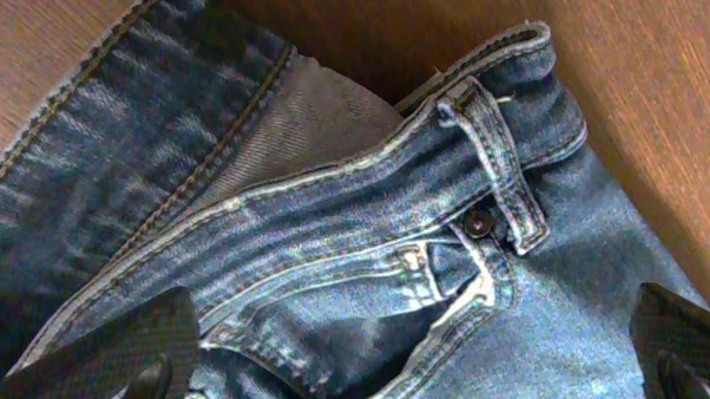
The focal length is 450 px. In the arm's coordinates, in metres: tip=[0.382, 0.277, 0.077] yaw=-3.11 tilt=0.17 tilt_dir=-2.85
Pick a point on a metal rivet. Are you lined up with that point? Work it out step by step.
Metal rivet: at (479, 219)
Where the gripper would land: (392, 210)
Offset right in the image: about 0.027 m
Offset up in the image: about -0.006 m
Image right, in the arm's axes = (cos(yaw), sin(yaw)) = (cos(-3.11), sin(-3.11)) = (-1.000, -0.032)
Image up, in the arm's axes = (-sin(yaw), cos(yaw)) = (0.032, -1.000)
Move = offset right * image right + offset up * image up = 0.027 * (-1.000, -0.032) + (-0.006) * (0.032, -1.000) = (-0.027, 0.005) m
New position = tip + move = (0.382, 0.277) + (-0.027, 0.005) = (0.355, 0.282) m
Length of the move = sqrt((-0.027)^2 + 0.005^2) = 0.027 m
Lined up (within 0.02 m)? 0.027 >= 0.02, so no
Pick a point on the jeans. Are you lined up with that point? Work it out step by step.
Jeans: at (411, 248)
Where the gripper would land: (392, 210)
Offset right in the image: about 0.005 m
Offset up in the image: about -0.016 m
Image right, in the arm's axes = (cos(yaw), sin(yaw)) = (cos(-3.11), sin(-3.11)) = (-1.000, -0.032)
Image up, in the arm's axes = (-sin(yaw), cos(yaw)) = (0.032, -1.000)
Move = offset right * image right + offset up * image up = 0.005 * (-1.000, -0.032) + (-0.016) * (0.032, -1.000) = (-0.006, 0.016) m
New position = tip + move = (0.382, 0.277) + (-0.006, 0.016) = (0.376, 0.293) m
Length of the move = sqrt((-0.006)^2 + 0.016^2) = 0.017 m
Lined up (within 0.02 m)? 0.017 < 0.02, so yes
